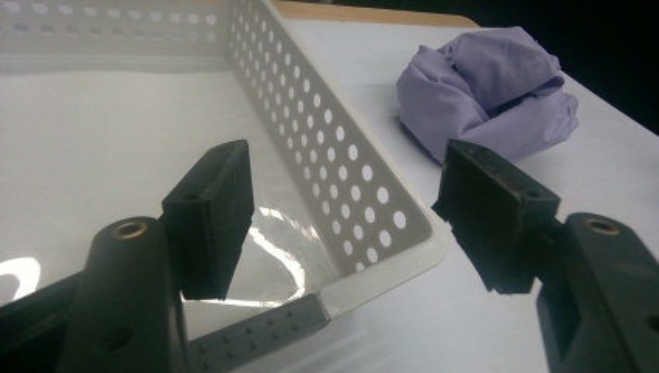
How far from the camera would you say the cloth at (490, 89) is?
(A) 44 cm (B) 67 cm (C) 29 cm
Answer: C
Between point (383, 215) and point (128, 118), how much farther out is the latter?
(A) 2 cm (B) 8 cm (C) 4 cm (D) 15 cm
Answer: B
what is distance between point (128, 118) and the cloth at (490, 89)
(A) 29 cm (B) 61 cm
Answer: A
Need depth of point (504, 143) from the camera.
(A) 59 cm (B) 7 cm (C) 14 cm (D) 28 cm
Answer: D
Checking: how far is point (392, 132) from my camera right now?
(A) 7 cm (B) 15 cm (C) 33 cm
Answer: C
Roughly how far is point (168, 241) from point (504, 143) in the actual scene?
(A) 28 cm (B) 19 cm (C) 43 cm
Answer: A
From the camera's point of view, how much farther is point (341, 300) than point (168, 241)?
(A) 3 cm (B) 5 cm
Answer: A
